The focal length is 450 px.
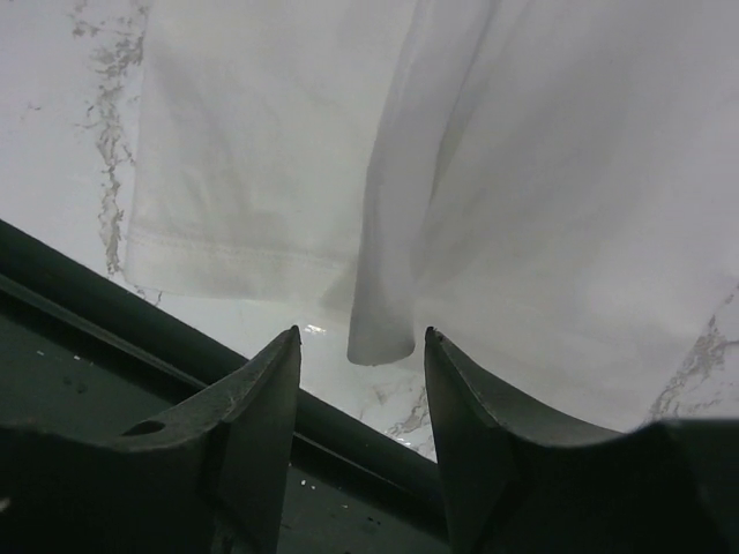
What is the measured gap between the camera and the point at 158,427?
0.074 metres

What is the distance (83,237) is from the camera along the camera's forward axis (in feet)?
0.566

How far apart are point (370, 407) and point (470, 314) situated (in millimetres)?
63

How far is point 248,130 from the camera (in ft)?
0.512

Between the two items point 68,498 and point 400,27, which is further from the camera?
point 400,27

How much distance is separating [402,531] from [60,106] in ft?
0.792

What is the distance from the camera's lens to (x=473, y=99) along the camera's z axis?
0.151 m

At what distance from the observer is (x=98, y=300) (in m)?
0.185

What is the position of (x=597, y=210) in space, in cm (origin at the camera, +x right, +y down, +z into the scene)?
(8.5, -2.5, 16.6)

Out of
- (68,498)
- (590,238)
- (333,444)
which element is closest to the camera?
(68,498)

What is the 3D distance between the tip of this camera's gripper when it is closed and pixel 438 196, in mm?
60

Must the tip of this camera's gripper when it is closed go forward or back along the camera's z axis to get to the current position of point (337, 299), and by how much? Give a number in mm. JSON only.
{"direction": "forward", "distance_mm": 33}

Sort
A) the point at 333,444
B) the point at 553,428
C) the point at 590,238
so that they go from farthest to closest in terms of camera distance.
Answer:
the point at 333,444, the point at 590,238, the point at 553,428

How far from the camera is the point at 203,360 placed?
0.196m

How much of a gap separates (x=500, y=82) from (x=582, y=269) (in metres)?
0.078

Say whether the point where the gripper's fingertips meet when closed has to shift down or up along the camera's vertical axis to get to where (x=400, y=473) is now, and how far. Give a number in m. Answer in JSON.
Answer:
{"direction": "down", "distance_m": 0.076}

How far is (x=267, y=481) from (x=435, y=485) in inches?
5.95

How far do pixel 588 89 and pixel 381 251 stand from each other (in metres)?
0.089

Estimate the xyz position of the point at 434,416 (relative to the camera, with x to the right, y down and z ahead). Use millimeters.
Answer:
(19, 39, 129)

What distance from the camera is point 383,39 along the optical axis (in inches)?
5.67

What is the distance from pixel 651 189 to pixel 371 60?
0.363 ft

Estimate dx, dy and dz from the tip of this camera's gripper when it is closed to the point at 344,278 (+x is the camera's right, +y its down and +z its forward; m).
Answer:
(-0.007, -0.020, 0.029)

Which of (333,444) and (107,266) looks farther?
(333,444)

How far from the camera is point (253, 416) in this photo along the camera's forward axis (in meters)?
0.088

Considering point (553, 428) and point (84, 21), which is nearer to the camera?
point (553, 428)

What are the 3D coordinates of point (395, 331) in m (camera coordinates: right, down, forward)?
(0.012, 0.022, 0.186)

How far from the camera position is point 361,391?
7.90 inches
